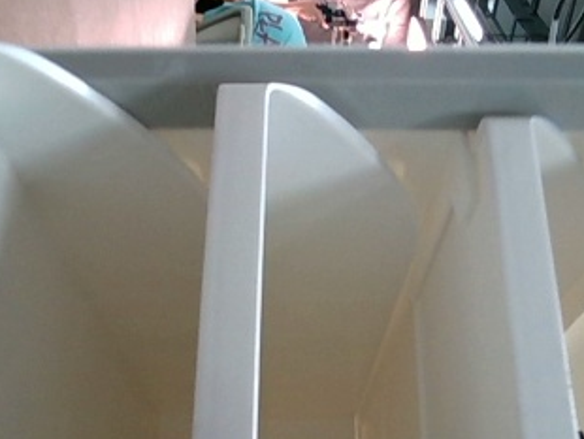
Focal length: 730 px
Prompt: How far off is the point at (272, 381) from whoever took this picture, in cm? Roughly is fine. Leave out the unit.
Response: 32

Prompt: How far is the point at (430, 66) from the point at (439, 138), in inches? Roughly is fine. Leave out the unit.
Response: 1

